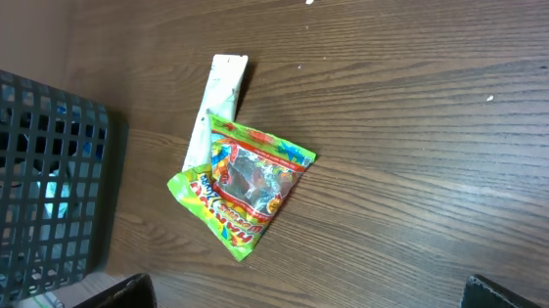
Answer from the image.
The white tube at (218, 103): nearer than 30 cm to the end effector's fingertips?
no
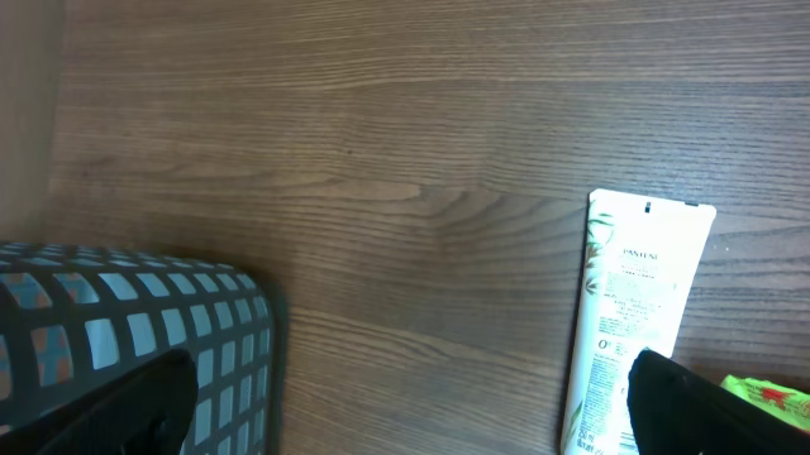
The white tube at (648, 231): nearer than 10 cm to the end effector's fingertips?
no
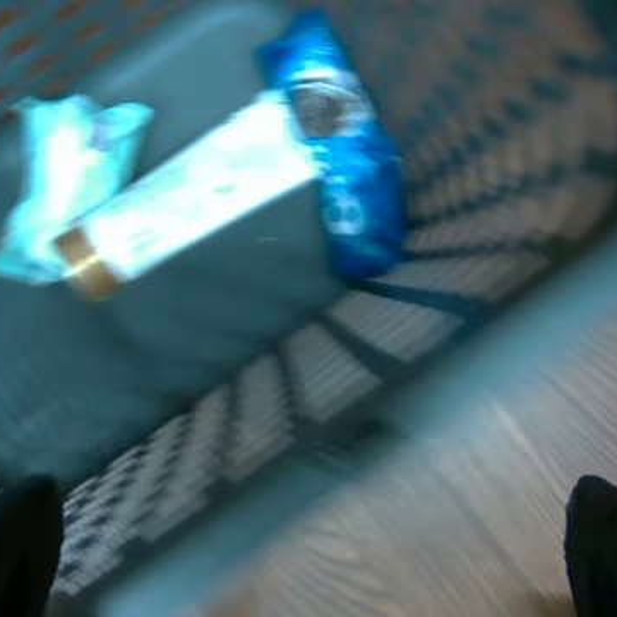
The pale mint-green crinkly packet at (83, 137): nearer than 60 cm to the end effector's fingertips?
yes
